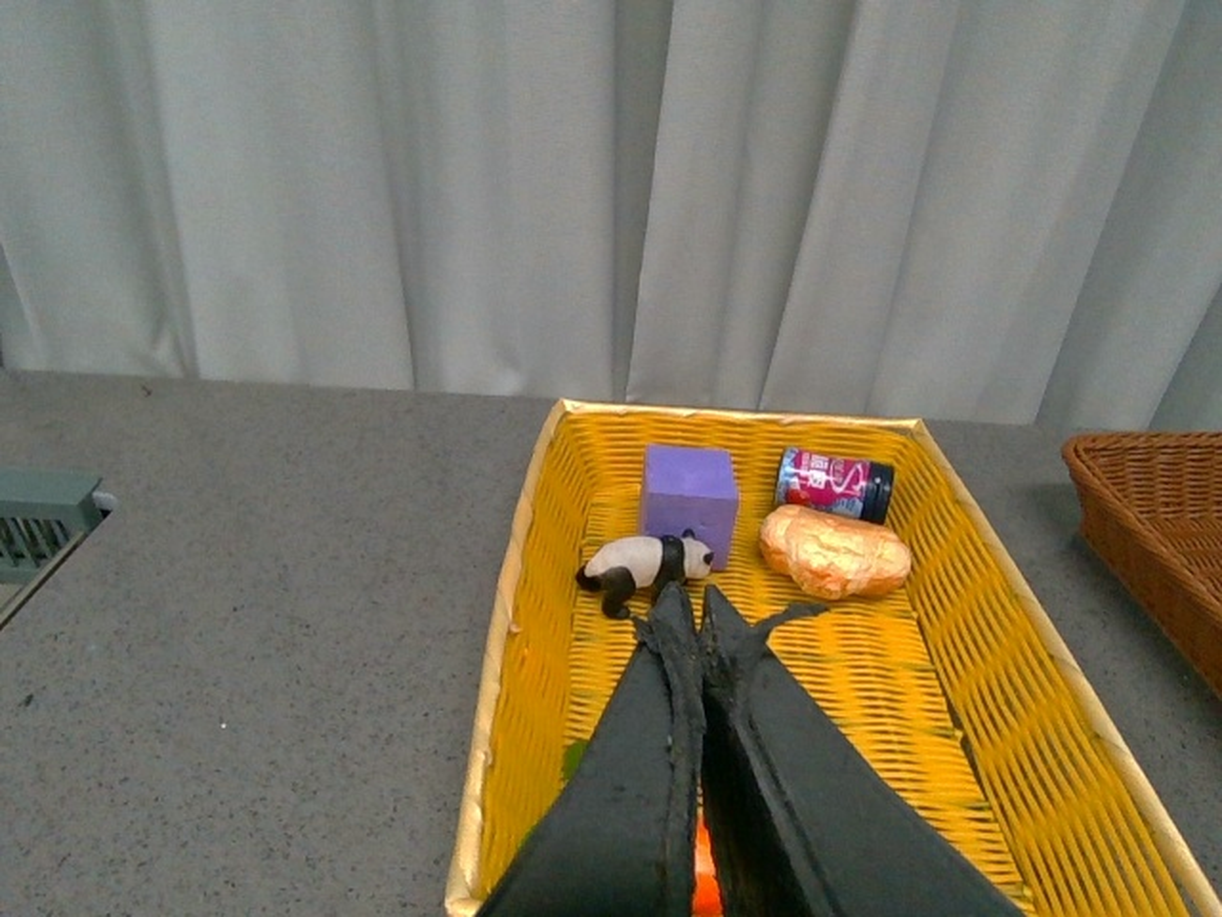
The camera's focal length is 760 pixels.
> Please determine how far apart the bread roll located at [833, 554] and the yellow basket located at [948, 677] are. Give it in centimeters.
9.5
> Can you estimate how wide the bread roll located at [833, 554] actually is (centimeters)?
5.2
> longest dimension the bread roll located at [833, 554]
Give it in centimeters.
9.2
